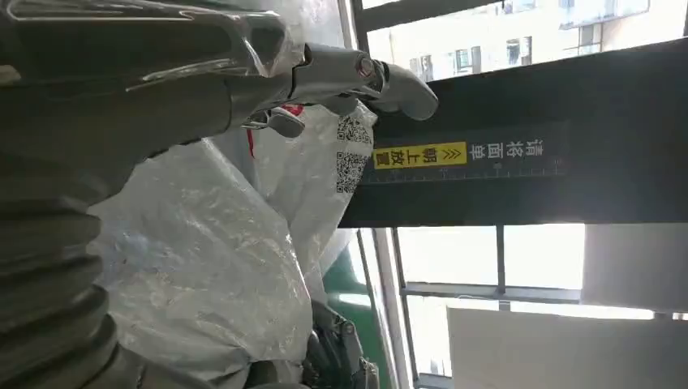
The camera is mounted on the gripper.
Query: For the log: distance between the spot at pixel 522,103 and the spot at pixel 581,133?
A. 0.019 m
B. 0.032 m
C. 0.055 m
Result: C
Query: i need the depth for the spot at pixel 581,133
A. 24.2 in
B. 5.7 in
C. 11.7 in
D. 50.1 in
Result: C
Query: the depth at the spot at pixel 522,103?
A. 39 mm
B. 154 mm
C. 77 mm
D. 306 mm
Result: D
